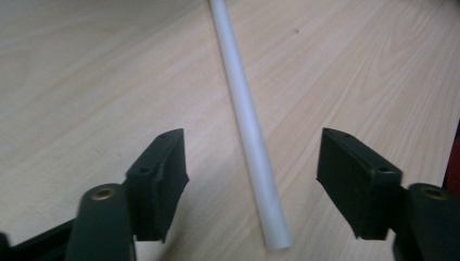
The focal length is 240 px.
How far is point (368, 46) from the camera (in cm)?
22.0
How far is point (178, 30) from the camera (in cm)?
18.2
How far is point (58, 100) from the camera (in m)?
0.14
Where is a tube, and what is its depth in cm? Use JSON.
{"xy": [246, 115], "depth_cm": 15.2}
